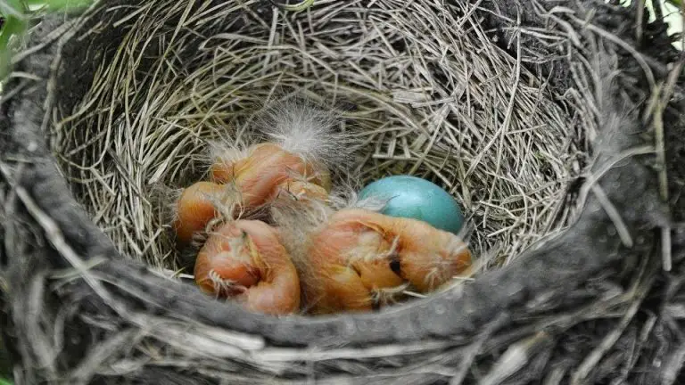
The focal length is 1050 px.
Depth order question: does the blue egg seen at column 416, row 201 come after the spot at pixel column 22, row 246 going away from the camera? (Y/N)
Y

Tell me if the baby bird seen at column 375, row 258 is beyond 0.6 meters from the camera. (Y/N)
N

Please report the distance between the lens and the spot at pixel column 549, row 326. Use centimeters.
21.8 centimeters or so.

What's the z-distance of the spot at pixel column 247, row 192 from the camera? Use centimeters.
The depth is 28.7 centimeters.

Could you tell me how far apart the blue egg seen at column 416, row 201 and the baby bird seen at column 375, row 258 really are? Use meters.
Close to 0.035 meters.

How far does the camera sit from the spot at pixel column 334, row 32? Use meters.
Approximately 0.329 meters.

